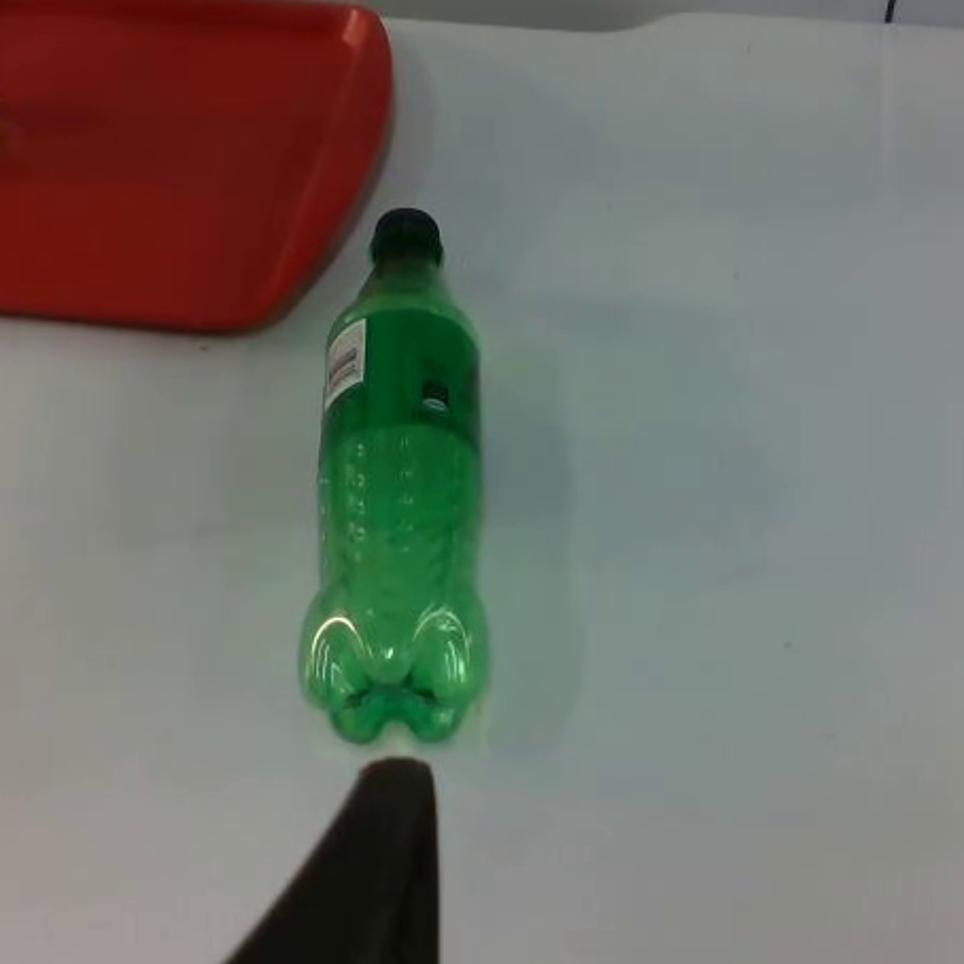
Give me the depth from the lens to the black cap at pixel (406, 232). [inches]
That's 21.5 inches.

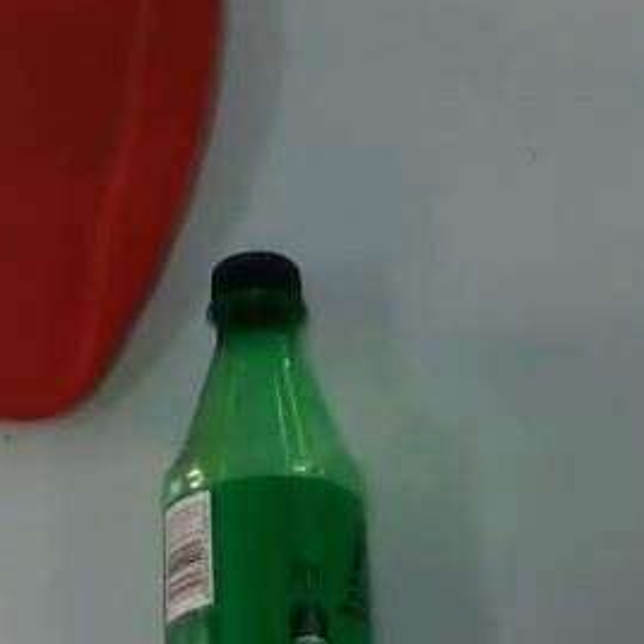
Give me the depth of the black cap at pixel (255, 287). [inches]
That's 18.2 inches.

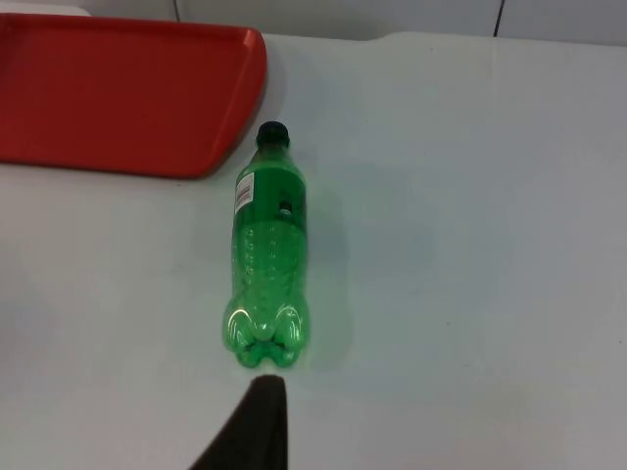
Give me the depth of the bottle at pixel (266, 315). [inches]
That's 16.1 inches.

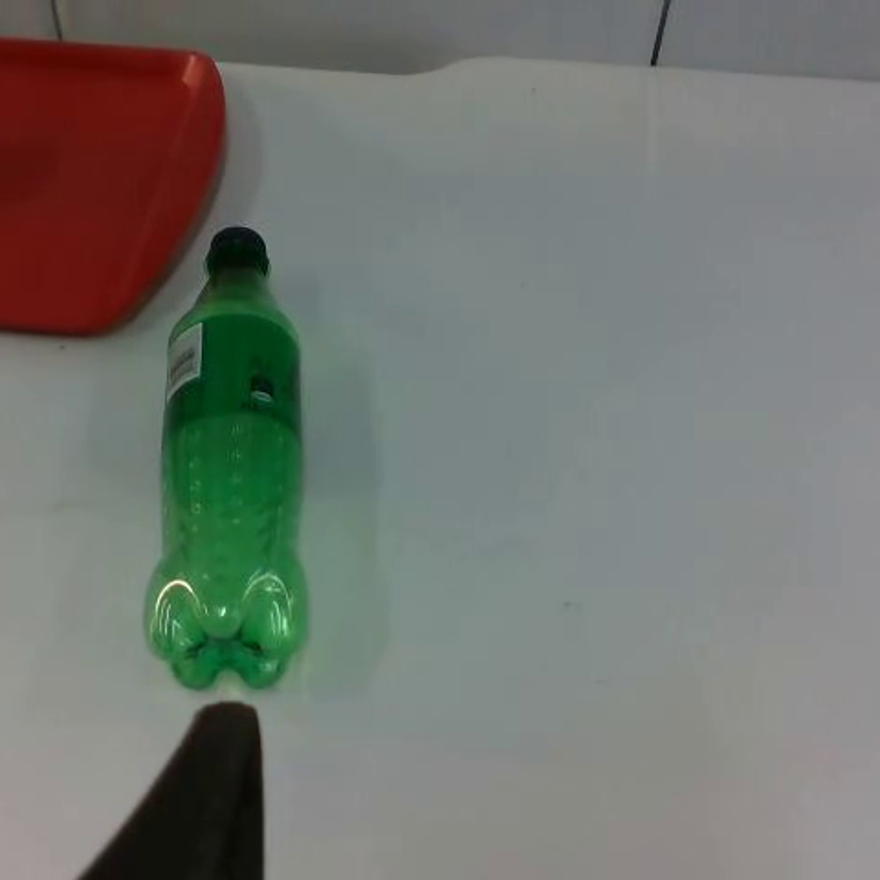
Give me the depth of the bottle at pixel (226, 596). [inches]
That's 16.0 inches.

